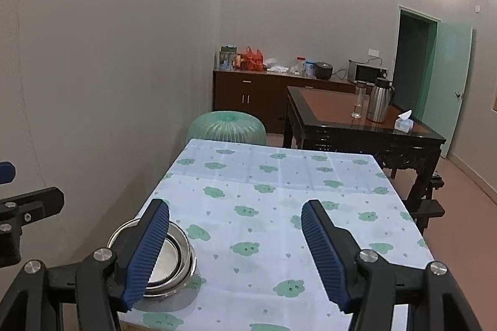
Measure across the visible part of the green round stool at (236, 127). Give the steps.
Physical size: about 52.0 cm
Edge pixels: (190, 126), (264, 128)
Apparent size = sqrt((264 - 190)^2 + (128 - 126)^2) = 74 px
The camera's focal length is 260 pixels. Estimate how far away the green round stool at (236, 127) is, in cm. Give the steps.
Depth = focal length * physical size / apparent size = 260 * 52.0 / 74 = 182.7 cm
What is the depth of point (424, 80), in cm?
321.6
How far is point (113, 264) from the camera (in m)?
0.079
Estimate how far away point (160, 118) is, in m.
1.437
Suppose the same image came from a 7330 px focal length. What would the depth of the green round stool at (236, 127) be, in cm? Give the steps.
Depth = focal length * physical size / apparent size = 7330 * 52.0 / 74 = 5150.8 cm
